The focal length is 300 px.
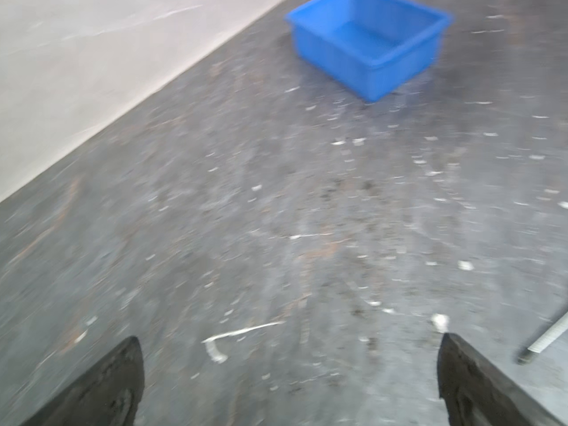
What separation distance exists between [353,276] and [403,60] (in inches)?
10.42

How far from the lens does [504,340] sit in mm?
224

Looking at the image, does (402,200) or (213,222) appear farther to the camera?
(213,222)

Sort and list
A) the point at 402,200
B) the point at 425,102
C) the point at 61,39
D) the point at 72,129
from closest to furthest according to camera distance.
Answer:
the point at 402,200 < the point at 425,102 < the point at 61,39 < the point at 72,129

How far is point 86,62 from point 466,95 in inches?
21.30

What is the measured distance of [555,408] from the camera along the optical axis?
0.654 ft

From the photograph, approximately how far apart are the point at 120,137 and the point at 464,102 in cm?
49.7

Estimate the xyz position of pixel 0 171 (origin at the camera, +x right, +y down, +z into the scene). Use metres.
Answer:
(-0.407, -0.057, 0.431)

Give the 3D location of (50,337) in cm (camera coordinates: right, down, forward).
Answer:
(-23.1, 11.4, 30.7)

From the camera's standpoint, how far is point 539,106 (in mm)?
327

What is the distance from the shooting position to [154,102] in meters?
0.508

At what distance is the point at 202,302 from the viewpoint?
0.292m

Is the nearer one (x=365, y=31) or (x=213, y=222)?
(x=213, y=222)

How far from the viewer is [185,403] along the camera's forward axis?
25.0 cm

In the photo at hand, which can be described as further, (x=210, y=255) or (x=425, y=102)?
(x=425, y=102)

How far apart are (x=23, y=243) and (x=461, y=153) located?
537 millimetres

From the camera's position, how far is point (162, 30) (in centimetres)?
49.6

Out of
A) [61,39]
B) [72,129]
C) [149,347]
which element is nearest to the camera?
[149,347]

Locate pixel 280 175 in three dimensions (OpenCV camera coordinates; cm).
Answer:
(-0.5, -4.4, 35.5)

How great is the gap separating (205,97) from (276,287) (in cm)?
33.6

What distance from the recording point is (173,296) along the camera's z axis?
0.302m

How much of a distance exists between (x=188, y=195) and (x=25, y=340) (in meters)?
0.207

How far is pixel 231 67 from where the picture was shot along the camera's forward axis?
51.5cm
